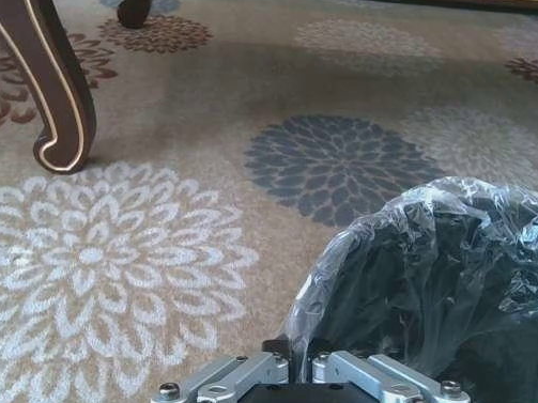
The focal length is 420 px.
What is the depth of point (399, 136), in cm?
90.1
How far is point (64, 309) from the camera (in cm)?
51.7
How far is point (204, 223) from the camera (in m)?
0.65
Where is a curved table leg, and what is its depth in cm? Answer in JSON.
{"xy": [133, 12], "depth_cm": 116.2}
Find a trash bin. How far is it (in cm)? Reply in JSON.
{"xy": [475, 281], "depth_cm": 22.9}
